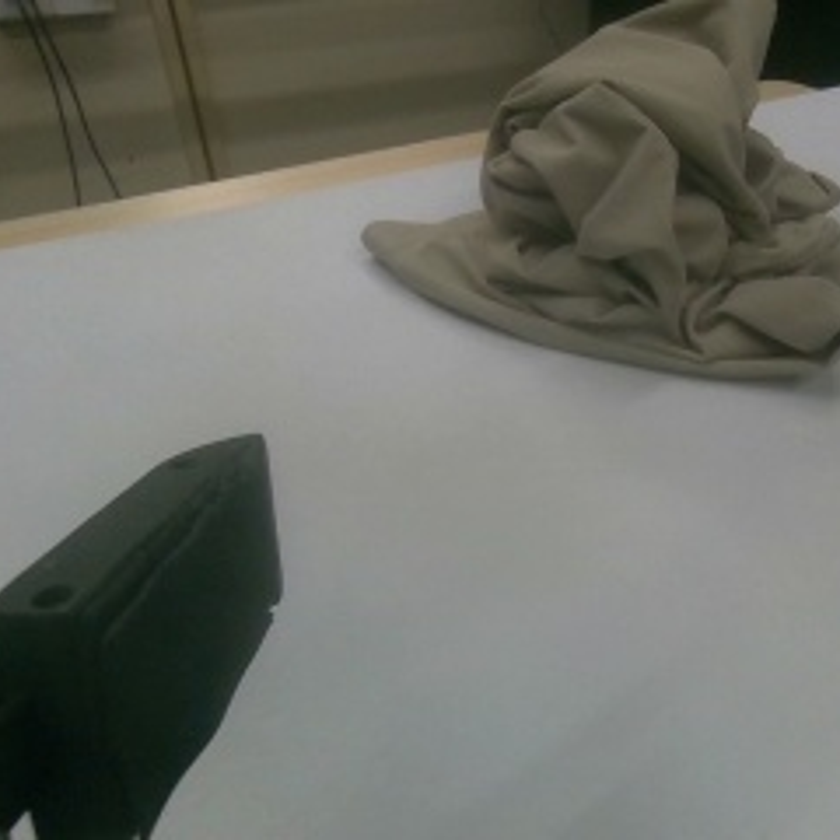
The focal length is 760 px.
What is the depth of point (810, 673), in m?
0.19
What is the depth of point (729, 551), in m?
0.22
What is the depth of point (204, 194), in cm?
47.4
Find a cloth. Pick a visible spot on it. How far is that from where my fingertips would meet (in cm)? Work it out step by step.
Where the fingertips would meet: at (593, 470), depth ~ 11.4 cm
Cloth: at (642, 201), depth ~ 27.0 cm
Ahead = object depth - fingertip depth = 27.0 - 11.4 = 15.6 cm
Right of the fingertips ~ 3.1 cm
Down from the fingertips ~ -8.5 cm
Total distance = sqrt(ahead**2 + right**2 + down**2) = sqrt(15.6**2 + 3.1**2 + (-8.5)**2) = 18.0 cm
